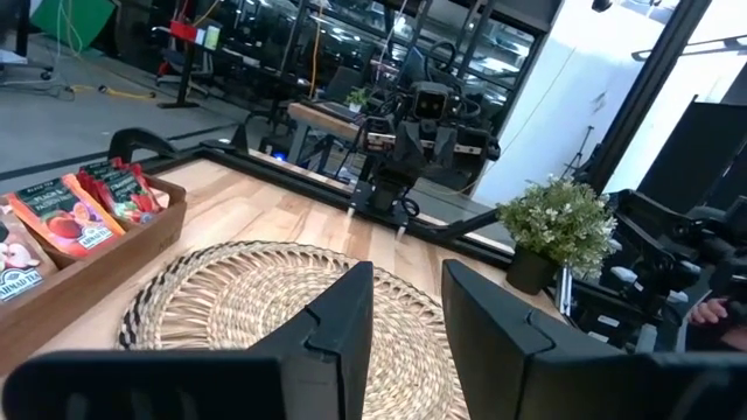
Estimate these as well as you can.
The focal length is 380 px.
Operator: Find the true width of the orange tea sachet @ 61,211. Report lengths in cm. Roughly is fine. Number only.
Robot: 7
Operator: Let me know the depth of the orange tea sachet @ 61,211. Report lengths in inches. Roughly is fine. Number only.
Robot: 12
